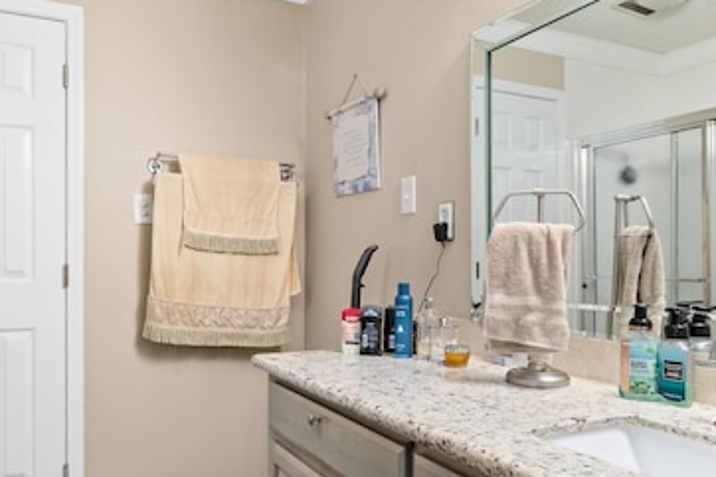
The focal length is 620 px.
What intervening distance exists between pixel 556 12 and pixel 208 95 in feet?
5.60

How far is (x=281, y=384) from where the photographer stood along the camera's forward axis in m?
1.68

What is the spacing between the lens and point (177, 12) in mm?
2824

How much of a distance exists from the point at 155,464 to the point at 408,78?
1942 mm

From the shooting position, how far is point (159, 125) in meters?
2.76

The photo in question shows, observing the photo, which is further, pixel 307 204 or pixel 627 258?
pixel 307 204

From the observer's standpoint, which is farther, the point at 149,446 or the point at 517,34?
the point at 149,446

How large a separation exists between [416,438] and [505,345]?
0.44 meters

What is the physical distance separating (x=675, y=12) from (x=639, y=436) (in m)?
0.91

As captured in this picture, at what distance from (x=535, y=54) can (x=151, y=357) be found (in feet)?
6.47

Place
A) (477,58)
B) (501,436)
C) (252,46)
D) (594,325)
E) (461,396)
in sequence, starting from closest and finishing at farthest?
(501,436) → (461,396) → (594,325) → (477,58) → (252,46)

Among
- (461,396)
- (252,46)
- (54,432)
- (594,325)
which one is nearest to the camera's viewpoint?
(461,396)

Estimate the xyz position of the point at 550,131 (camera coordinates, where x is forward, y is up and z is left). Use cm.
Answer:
(171, 28, -52)

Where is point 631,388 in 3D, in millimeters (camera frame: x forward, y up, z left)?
(1273, -314, -567)

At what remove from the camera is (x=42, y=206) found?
250cm

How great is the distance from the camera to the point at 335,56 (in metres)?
2.79

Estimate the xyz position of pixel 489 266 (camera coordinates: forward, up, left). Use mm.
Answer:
(1459, -68, -308)

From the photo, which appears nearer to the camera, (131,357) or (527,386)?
(527,386)

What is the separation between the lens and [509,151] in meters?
1.81

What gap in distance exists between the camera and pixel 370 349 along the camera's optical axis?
1905 mm

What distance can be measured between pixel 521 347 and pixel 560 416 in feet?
0.90

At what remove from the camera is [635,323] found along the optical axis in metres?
1.31

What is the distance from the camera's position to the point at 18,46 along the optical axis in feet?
8.24
